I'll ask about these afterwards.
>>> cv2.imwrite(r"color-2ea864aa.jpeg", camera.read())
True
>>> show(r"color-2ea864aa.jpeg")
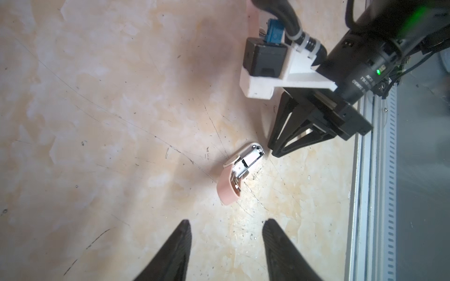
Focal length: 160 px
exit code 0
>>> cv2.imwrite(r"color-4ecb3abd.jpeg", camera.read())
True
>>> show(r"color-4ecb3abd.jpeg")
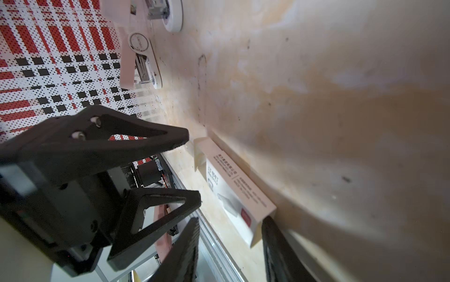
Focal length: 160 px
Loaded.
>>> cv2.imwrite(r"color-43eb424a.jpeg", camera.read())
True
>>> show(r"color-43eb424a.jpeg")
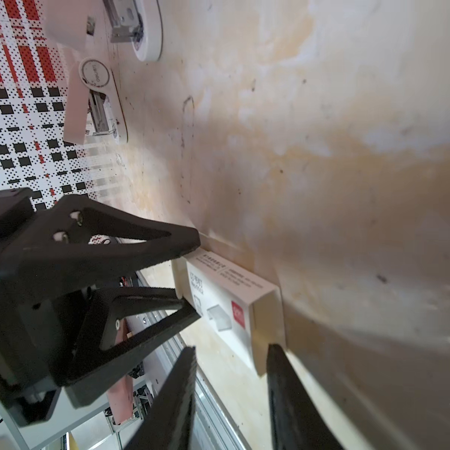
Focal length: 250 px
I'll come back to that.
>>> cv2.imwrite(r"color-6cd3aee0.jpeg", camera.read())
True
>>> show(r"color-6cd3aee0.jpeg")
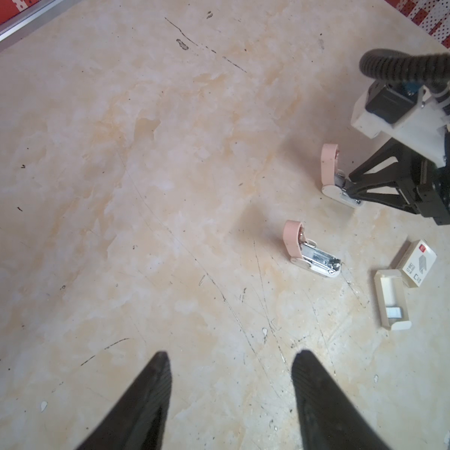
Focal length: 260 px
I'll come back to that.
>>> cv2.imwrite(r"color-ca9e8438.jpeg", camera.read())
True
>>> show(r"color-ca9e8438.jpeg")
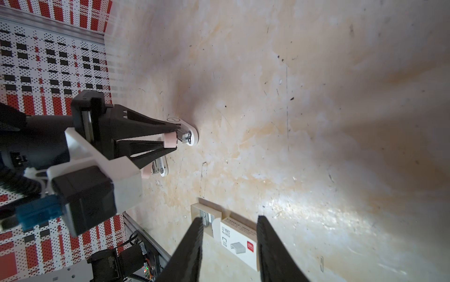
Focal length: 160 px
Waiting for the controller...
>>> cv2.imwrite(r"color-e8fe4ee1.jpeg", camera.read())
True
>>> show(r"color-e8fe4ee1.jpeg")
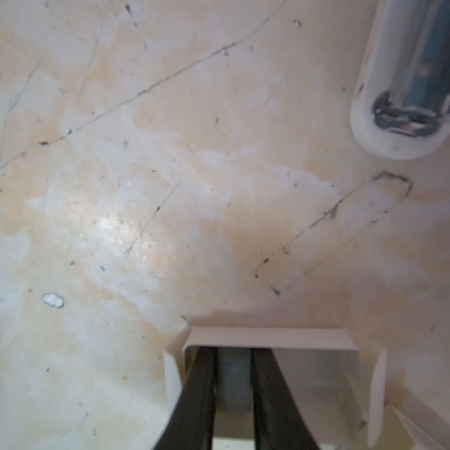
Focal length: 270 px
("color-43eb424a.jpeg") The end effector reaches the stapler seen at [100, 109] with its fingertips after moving 10.9 cm left, 7.0 cm up and 17.9 cm forward.
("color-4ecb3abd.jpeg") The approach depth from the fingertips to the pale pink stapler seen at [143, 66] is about 17.1 cm.
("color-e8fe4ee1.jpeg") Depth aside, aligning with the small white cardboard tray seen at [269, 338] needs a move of 1.4 cm right and 0.8 cm up.
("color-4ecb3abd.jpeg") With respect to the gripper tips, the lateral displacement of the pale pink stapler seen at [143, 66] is 11.2 cm left.
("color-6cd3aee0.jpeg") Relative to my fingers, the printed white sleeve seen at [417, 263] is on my right.
